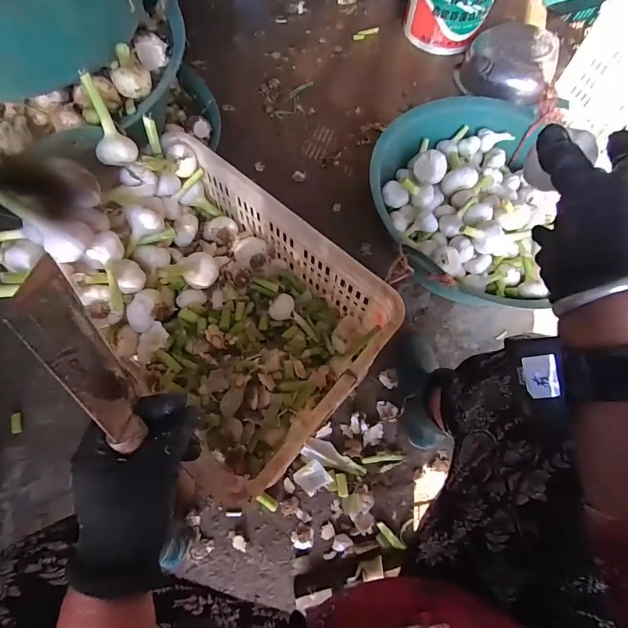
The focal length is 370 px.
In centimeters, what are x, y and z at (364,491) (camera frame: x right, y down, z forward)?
(9.6, 33.6, 70.4)

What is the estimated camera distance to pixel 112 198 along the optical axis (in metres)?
0.587

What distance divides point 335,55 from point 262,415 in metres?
1.230

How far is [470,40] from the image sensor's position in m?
1.245

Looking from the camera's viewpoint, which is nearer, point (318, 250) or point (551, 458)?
point (551, 458)

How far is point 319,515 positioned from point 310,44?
1402 mm

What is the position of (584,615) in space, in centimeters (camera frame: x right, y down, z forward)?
(22.6, 25.2, 31.0)

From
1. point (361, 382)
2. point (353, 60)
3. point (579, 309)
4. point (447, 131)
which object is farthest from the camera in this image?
point (353, 60)

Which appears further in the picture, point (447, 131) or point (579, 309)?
point (447, 131)

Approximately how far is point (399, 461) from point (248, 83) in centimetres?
112.5

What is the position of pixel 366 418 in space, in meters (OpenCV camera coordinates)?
(0.106, 0.212, 0.754)

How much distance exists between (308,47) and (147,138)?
896 mm

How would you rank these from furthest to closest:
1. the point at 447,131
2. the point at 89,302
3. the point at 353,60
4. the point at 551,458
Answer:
the point at 353,60 → the point at 447,131 → the point at 89,302 → the point at 551,458

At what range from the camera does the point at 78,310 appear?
0.769ft

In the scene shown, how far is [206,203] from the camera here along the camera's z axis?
72.9 centimetres

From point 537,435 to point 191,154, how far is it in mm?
659

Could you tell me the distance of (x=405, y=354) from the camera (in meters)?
0.777

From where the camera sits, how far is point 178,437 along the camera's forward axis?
11.07 inches

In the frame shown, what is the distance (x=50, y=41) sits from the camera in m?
0.471

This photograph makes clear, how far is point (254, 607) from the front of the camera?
1.285 feet

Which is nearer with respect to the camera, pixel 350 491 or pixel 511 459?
pixel 511 459

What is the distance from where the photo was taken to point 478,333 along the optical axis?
881mm

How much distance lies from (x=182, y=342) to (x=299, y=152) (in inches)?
26.89
